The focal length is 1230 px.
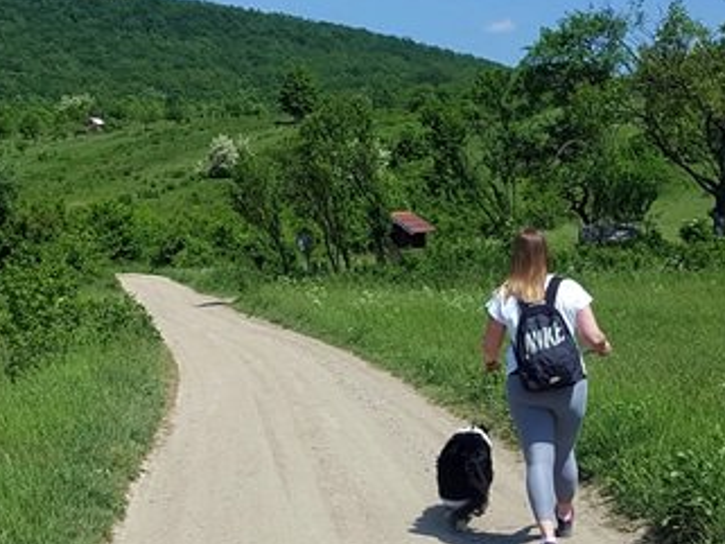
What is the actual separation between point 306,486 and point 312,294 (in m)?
28.6

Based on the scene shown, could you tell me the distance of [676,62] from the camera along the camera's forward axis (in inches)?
2142

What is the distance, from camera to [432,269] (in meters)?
44.7

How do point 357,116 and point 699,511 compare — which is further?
point 357,116

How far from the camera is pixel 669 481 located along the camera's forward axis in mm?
9325

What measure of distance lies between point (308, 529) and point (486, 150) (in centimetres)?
4678

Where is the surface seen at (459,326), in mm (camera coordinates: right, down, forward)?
(1675, 959, 23439)

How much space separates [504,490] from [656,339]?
1278cm

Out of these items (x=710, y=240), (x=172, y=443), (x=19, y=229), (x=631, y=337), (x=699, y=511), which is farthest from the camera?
(x=19, y=229)

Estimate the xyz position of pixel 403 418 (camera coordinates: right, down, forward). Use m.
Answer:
(0.40, 1.64, 14.44)

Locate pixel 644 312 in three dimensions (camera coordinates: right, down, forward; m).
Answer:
(5.99, 0.82, 28.65)

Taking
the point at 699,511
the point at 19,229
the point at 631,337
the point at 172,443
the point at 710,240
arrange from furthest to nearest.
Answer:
the point at 19,229 → the point at 710,240 → the point at 631,337 → the point at 172,443 → the point at 699,511

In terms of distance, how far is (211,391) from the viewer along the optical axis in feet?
58.4

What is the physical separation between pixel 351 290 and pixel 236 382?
913 inches

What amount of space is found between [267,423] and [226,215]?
202 feet

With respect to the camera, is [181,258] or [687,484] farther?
[181,258]

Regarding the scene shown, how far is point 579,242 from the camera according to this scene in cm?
4996

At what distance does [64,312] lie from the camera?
24138mm

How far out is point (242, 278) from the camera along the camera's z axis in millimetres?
51491

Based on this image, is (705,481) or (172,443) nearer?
(705,481)

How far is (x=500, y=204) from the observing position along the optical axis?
2129 inches

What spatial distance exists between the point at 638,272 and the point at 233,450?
33270 mm

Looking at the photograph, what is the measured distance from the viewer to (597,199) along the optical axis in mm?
53403
